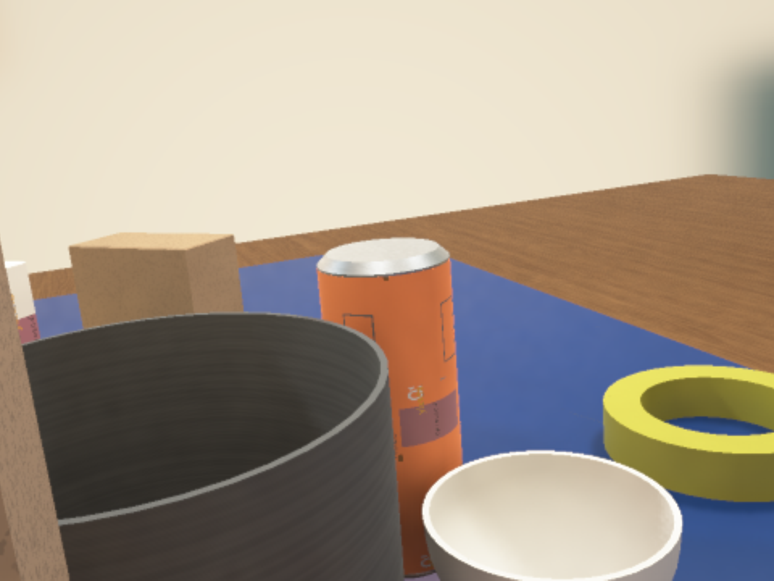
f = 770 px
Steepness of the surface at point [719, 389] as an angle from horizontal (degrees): 90
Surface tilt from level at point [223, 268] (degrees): 90
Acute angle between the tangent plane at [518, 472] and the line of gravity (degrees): 5
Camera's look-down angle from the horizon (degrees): 14
